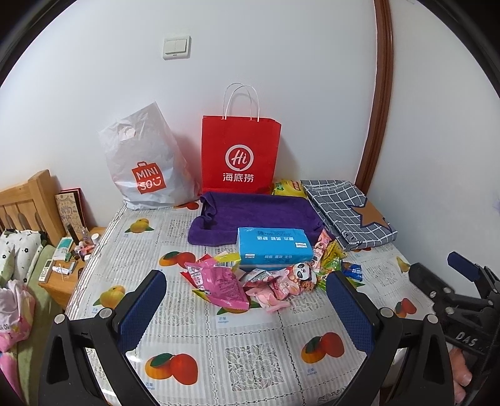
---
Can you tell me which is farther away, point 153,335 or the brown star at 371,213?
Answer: brown star at 371,213
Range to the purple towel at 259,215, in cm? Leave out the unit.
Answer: 57.6
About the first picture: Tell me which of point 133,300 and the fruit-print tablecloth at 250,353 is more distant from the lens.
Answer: fruit-print tablecloth at 250,353
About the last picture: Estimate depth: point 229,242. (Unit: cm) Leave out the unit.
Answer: 45.2
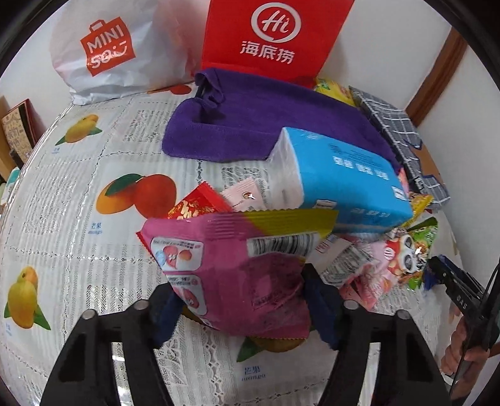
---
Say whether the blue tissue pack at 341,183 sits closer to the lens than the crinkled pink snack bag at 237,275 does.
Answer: No.
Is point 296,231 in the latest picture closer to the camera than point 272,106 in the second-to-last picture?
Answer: Yes.
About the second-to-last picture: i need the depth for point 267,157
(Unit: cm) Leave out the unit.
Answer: 56.3
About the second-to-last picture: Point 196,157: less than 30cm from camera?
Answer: No.
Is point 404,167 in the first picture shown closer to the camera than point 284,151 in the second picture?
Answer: No.
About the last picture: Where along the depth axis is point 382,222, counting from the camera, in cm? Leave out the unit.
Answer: 16.7
